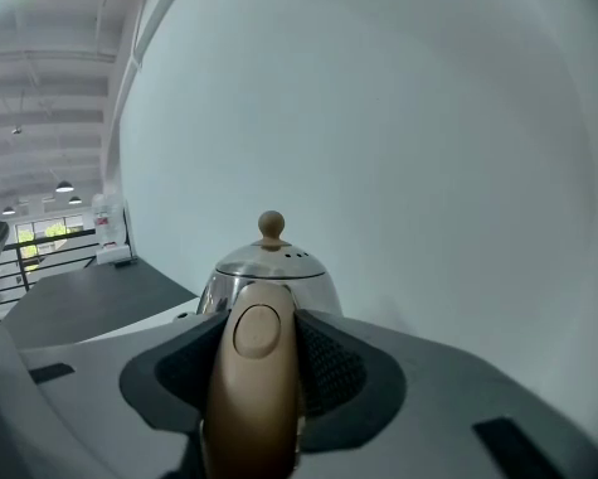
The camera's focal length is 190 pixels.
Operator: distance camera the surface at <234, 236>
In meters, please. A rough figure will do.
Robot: 0.38 meters
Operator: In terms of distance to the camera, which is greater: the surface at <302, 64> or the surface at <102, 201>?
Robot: The surface at <102, 201>
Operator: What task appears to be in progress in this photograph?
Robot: The gripper appears to be grasping a kettle by its handle.
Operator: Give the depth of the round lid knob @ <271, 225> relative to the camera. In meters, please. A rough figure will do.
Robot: 0.14 meters
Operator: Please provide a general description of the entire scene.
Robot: A gripper with dark, textured fingers is positioned around the tan handle of a shiny metal kettle with a round knob on its lid. A plain, pale wall fills much of the background. To the left are a dark tabletop, clear bottles, a railing, hanging lamps and windows beneath a white ceiling.
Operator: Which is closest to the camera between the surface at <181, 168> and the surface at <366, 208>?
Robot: The surface at <366, 208>
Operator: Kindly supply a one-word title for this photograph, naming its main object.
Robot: Kettle
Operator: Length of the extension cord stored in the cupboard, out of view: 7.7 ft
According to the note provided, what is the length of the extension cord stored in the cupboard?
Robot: 7.7 ft
